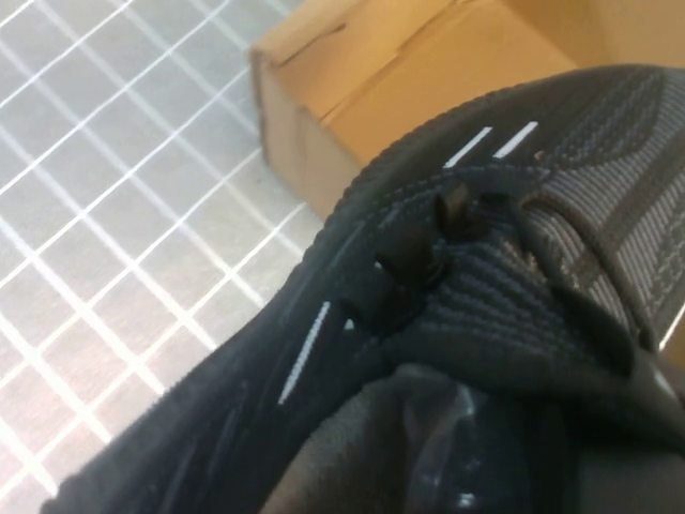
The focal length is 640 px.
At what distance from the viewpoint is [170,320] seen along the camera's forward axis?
1.319 ft

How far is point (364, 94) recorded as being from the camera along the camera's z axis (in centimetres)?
44.3

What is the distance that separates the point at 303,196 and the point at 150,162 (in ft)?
0.347

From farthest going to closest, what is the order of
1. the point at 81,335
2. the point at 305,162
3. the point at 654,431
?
the point at 81,335 > the point at 305,162 > the point at 654,431

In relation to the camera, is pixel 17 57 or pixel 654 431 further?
pixel 17 57

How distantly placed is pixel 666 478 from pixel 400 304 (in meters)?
0.049

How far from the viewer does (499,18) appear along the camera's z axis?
0.460 meters

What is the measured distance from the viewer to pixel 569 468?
0.081 meters

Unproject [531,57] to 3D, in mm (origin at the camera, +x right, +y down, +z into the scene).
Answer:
(138, -144, 453)

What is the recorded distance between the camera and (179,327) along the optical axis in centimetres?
40.1

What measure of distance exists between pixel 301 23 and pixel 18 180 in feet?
0.739

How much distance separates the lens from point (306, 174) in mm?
369

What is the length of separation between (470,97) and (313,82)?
0.126 metres

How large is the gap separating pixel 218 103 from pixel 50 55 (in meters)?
0.121

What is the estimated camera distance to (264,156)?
416 mm

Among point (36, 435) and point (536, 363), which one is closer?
point (536, 363)

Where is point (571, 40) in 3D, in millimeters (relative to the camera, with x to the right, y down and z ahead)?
(160, -151, 438)

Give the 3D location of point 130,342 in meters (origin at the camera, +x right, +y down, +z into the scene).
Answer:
(-0.125, 0.048, 0.398)

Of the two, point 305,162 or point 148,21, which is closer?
point 305,162

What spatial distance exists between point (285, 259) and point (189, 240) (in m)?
0.063

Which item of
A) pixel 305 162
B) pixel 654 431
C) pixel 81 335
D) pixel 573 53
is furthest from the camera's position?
pixel 573 53

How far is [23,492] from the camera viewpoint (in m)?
0.374

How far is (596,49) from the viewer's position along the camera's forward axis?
42.7cm
